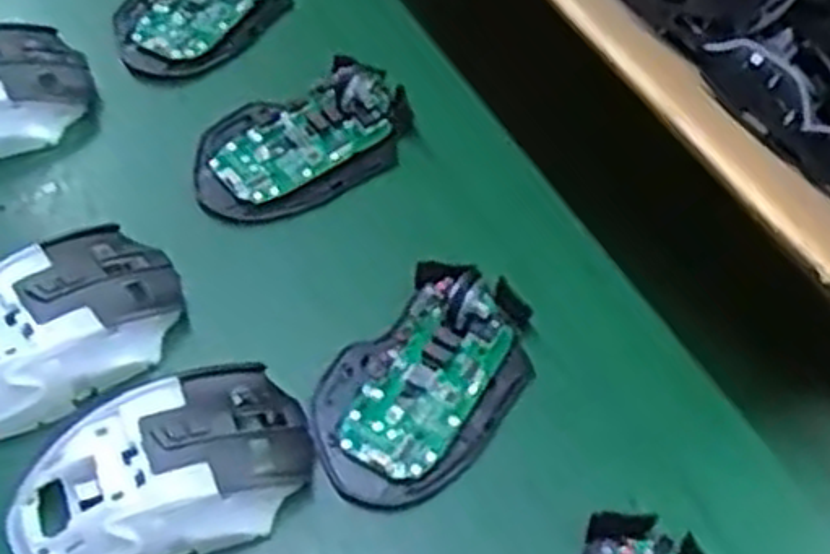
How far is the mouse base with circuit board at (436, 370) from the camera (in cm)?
46.0
